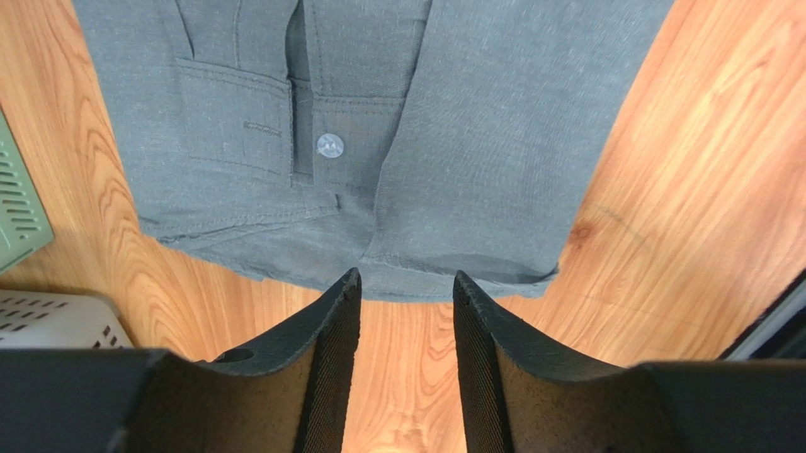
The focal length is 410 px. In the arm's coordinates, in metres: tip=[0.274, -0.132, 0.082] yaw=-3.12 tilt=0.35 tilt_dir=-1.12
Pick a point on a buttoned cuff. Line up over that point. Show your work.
Buttoned cuff: pixel (283, 142)
Spot straight below the gripper: (427, 199)
Gap right in the picture ≈ -0.069 m
Gap up in the picture ≈ 0.028 m
Picture right, in the arm's axes = (cos(yaw), sin(yaw)) = (cos(-3.12), sin(-3.12)) = (-1.000, -0.022)
Picture up, in the arm's axes = (-sin(yaw), cos(yaw)) = (0.022, -1.000)
Move = gap right × picture right + gap up × picture up = -0.069 × (-1.000, -0.022) + 0.028 × (0.022, -1.000) = (0.070, -0.026) m
Target = tip + move = (0.274, -0.132) + (0.070, -0.026) = (0.344, -0.158) m
Distance to move = √(0.070² + (-0.026)²) = 0.075 m
Lined up before the move (within 0.02 m)? 0.075 ≥ 0.02, so no
